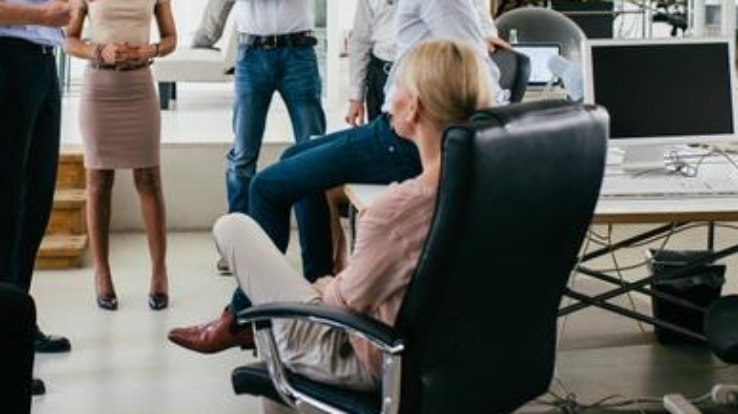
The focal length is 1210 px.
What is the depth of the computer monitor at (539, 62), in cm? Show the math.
Edges: (512, 49), (559, 49)
Physical size ~ 21.0 cm
Size in the image = 559 - 512 = 47 px
Distance = focal length * physical size / size in the image = 1210 * 21.0 / 47 = 540.6 cm
